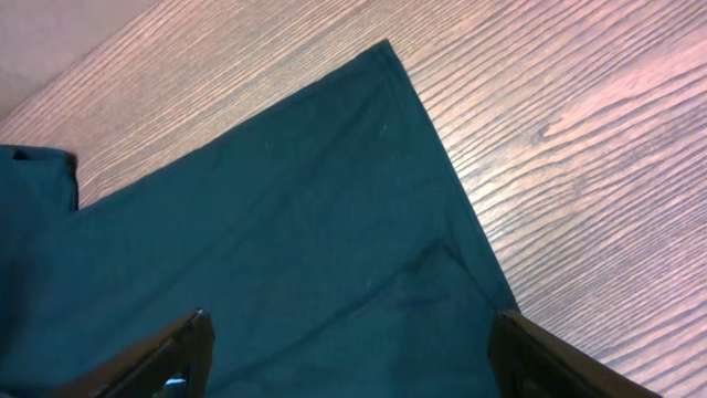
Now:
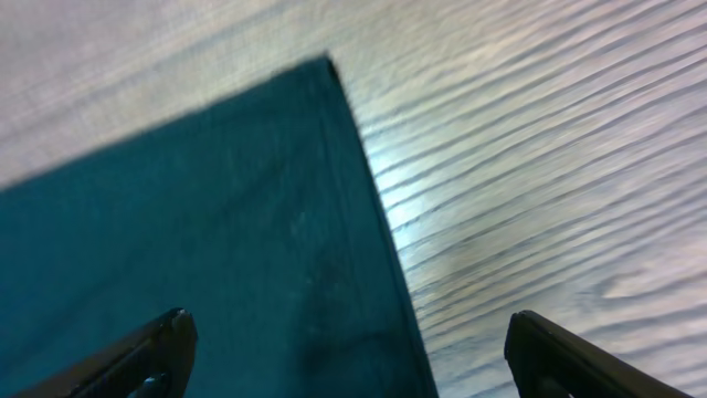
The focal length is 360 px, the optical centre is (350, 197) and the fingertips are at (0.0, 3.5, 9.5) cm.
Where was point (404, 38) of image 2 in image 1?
[416, 24]
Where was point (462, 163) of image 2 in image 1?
[457, 83]
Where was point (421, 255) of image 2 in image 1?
[444, 133]
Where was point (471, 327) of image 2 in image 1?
[475, 164]
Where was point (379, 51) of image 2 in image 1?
[403, 33]
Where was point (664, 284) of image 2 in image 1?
[573, 124]
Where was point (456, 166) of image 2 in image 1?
[455, 86]
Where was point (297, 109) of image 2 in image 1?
[374, 71]
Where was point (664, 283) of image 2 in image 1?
[573, 123]
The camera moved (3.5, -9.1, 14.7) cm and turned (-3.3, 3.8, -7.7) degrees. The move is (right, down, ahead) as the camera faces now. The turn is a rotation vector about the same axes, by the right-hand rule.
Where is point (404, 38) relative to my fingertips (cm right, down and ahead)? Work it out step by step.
Same point in image 1: (416, 24)
Lens distortion: small
Corrected for the turn = (416, 24) rotated by (3.3, -3.8, 7.7) degrees = (417, 9)
Shift in y = 9 - 38 = -29 px
Pixels from centre = 9 - 197 = -188 px
Depth = (focal length × move down - pixels from centre × move ahead) / shift = (360 × (-9.1) - (-188) × 14.7) / (-29) = (-3276 - (-2763.6)) / (-29) = -512.4 / (-29) = 17.7 cm
Right of the camera = (x - centre x) × depth / focal length = (404 - 350) × 17.7 / 360 = 2.7 cm
Down from the camera = (y - centre y) × depth / focal length = (38 - 197) × 17.7 / 360 = -7.8 cm
Offset = (right, down, depth) - fingertips = (2.7, -7.8, 17.7) - (0.0, 3.5, 9.5) = (2.7, -11.3, 8.2) cm
Between the fingers? no
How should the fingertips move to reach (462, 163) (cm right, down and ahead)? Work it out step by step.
Same point in image 1: (457, 83)
Lens distortion: small
Corrected for the turn = (457, 83) rotated by (3.3, -3.8, 7.7) degrees = (449, 76)
Shift in y = 76 - 163 = -87 px
Pixels from centre = 76 - 197 = -121 px
Depth = (focal length × move down - pixels from centre × move ahead) / shift = (360 × (-9.1) - (-121) × 14.7) / (-87) = (-3276 - (-1778.7)) / (-87) = -1497.3 / (-87) = 17.2 cm
Right of the camera = (x - centre x) × depth / focal length = (462 - 350) × 17.2 / 360 = 5.4 cm
Down from the camera = (y - centre y) × depth / focal length = (163 - 197) × 17.2 / 360 = -1.6 cm
Offset = (right, down, depth) - fingertips = (5.4, -1.6, 17.2) - (0.0, 3.5, 9.5) = (5.4, -5.1, 7.7) cm
Between the fingers? no
